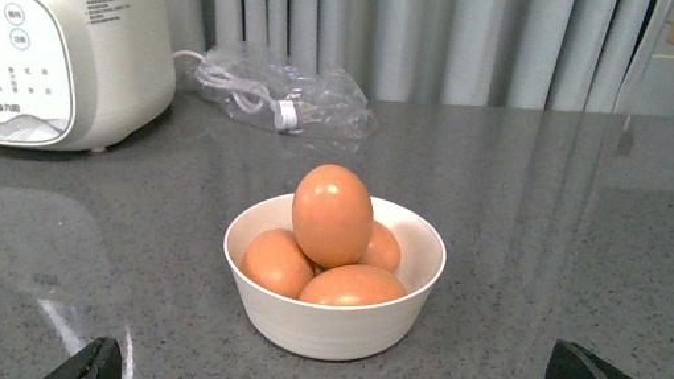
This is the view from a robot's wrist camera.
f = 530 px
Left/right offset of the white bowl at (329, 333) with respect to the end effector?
0.014 metres right or so.
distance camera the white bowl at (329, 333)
It's 0.252 metres away.
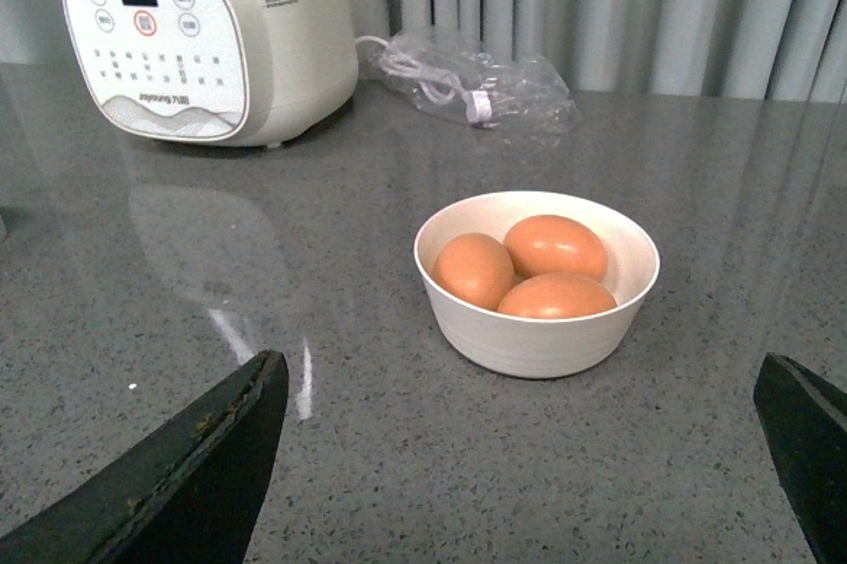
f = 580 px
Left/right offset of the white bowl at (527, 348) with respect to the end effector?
0.018 metres right or so.
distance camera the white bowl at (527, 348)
It's 0.250 metres away.
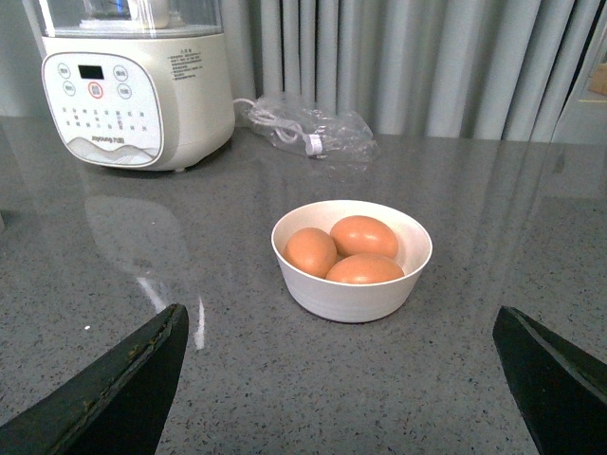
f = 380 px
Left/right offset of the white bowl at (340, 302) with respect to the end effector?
0.015 metres right or so.
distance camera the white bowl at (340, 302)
It's 0.250 metres away.
